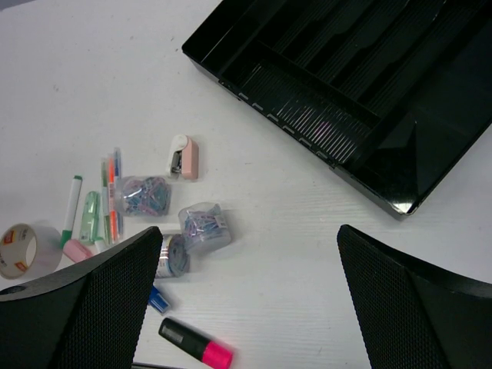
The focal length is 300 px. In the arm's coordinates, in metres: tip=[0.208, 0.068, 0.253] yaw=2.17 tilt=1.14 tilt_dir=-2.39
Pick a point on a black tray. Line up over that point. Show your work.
Black tray: at (380, 84)
Spot straight below the gripper: (311, 249)
Offset right in the picture ~ 0.099 m
Offset up in the picture ~ 0.209 m
Picture right, in the arm's axes = (cos(yaw), sin(yaw)) = (cos(2.17), sin(2.17)) = (-0.564, 0.826)
Picture up, in the arm's axes = (-sin(yaw), cos(yaw)) = (-0.826, -0.564)
Move = offset right * picture right + offset up * picture up = 0.099 * (-0.564, 0.826) + 0.209 * (-0.826, -0.564) = (-0.228, -0.036) m
Goal = tip + move = (0.208, 0.068) + (-0.228, -0.036) = (-0.020, 0.032) m
Distance to move = sqrt((-0.228)**2 + (-0.036)**2) = 0.231 m
Lined up before the move (within 0.02 m)? 0.231 >= 0.02, so no
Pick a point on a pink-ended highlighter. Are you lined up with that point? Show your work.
Pink-ended highlighter: at (198, 346)
Spot straight below the gripper: (311, 249)
Offset right in the picture ~ -0.141 m
Offset up in the picture ~ -0.118 m
Picture right, in the arm's axes = (cos(yaw), sin(yaw)) = (cos(2.17), sin(2.17)) = (-0.564, 0.826)
Picture up, in the arm's axes = (-sin(yaw), cos(yaw)) = (-0.826, -0.564)
Move = offset right * picture right + offset up * picture up = -0.141 * (-0.564, 0.826) + (-0.118) * (-0.826, -0.564) = (0.177, -0.050) m
Goal = tip + move = (0.208, 0.068) + (0.177, -0.050) = (0.385, 0.018) m
Distance to move = sqrt(0.177**2 + (-0.050)**2) = 0.184 m
Lined up (within 0.02 m)? 0.184 >= 0.02, so no
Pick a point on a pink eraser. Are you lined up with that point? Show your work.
Pink eraser: at (78, 253)
Spot straight below the gripper: (311, 249)
Offset right in the picture ~ -0.352 m
Offset up in the picture ~ -0.004 m
Picture right, in the arm's axes = (cos(yaw), sin(yaw)) = (cos(2.17), sin(2.17)) = (-0.564, 0.826)
Picture up, in the arm's axes = (-sin(yaw), cos(yaw)) = (-0.826, -0.564)
Move = offset right * picture right + offset up * picture up = -0.352 * (-0.564, 0.826) + (-0.004) * (-0.826, -0.564) = (0.202, -0.288) m
Goal = tip + move = (0.208, 0.068) + (0.202, -0.288) = (0.410, -0.220) m
Distance to move = sqrt(0.202**2 + (-0.288)**2) = 0.352 m
Lined up (within 0.02 m)? 0.352 >= 0.02, so no
